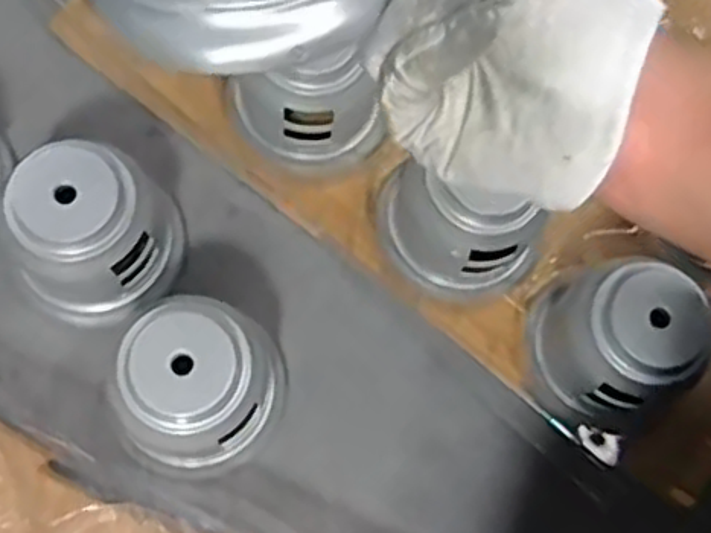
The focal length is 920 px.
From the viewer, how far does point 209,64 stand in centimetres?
25.9

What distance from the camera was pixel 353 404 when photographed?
49.0cm

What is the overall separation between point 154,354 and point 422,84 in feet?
0.66

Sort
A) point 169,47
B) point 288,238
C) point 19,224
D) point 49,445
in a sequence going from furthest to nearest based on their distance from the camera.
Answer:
point 288,238 → point 49,445 → point 19,224 → point 169,47

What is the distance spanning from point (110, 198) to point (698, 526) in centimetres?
34.3

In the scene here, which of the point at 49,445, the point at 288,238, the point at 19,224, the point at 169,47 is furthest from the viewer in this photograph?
the point at 288,238

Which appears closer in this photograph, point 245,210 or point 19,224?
point 19,224

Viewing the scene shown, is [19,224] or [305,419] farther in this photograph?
[305,419]

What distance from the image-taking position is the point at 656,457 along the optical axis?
0.49m

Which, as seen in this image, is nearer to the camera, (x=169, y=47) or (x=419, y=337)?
(x=169, y=47)

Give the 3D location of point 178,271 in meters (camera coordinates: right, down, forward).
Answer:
(-0.095, 0.003, 0.493)

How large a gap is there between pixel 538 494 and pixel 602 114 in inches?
10.81

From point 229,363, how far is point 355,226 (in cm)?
12.8

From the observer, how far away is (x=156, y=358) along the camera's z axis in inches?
16.00

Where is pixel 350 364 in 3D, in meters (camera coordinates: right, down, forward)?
(-0.002, 0.053, 0.495)

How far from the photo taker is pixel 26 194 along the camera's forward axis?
0.42m

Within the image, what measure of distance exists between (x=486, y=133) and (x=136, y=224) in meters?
0.22

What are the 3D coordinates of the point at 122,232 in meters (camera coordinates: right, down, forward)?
(-0.109, -0.016, 0.431)

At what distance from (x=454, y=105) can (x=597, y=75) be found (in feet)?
0.14

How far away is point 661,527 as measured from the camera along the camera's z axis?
481mm

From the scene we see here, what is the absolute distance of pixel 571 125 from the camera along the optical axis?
0.886ft

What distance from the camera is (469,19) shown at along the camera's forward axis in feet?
0.81

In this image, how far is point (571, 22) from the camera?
10.53 inches
